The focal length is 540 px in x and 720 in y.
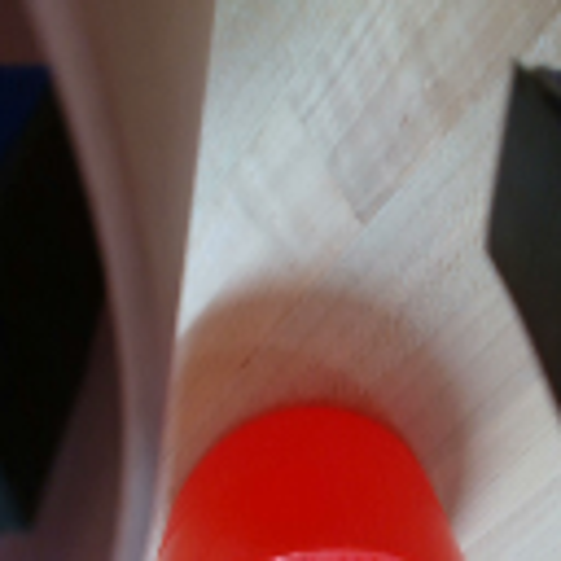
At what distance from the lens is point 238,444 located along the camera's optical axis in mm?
150

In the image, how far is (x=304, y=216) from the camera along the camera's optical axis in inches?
5.23

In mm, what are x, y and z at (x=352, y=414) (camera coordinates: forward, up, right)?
(155, -29, 20)

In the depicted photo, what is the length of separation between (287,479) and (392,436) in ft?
0.126

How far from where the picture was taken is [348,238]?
136mm

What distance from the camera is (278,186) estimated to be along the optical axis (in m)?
0.129

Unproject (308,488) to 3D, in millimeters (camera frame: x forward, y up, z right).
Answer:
(133, -38, 7)

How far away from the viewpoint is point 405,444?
0.161 m

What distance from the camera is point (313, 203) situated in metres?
0.132

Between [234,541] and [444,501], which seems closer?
[234,541]

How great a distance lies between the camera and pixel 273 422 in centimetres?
15.1

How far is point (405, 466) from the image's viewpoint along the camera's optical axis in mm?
150

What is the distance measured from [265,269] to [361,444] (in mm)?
44

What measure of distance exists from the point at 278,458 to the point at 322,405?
20 mm

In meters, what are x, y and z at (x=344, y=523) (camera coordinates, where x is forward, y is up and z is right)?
(0.125, -0.042, 0.014)

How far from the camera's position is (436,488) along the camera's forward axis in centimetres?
17.3

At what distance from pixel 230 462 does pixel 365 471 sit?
36 millimetres
